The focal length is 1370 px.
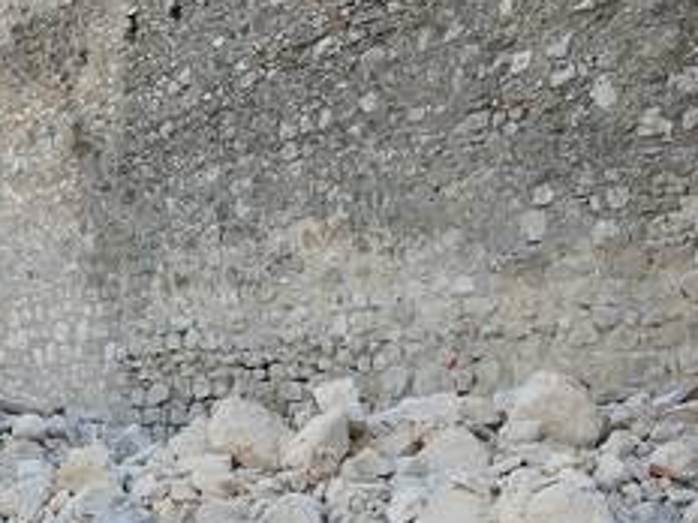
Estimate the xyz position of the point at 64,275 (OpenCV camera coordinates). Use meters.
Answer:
(-2.31, 0.11, 10.93)

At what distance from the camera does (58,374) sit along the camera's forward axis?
10899 mm

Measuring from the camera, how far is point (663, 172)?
22.1 feet

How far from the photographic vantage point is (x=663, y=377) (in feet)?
21.8

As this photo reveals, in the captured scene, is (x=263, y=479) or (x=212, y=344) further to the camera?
(x=212, y=344)

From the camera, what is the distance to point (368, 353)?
822 centimetres

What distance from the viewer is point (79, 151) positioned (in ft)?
35.8

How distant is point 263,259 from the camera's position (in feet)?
29.7

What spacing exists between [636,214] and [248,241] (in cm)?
313

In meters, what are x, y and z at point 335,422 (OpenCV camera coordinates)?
(-0.06, 0.72, 6.09)

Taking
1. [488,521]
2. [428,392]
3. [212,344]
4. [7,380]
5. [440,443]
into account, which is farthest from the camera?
[7,380]

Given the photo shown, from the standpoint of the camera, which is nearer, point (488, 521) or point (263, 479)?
point (488, 521)

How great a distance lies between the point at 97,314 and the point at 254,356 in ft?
6.48

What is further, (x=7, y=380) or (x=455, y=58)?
(x=7, y=380)

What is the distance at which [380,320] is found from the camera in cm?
817

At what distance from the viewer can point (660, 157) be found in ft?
22.2

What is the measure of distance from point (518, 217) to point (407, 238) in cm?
85

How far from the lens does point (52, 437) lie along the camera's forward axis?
8.50 m

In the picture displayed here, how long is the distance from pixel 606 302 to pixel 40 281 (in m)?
5.78

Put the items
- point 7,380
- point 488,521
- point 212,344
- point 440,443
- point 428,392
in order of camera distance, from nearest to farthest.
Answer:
point 488,521
point 440,443
point 428,392
point 212,344
point 7,380

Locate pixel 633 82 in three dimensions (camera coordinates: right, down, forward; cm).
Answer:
(138, -88, 691)

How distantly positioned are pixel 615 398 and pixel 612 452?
1173 millimetres

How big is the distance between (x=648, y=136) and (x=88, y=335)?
5.27 metres
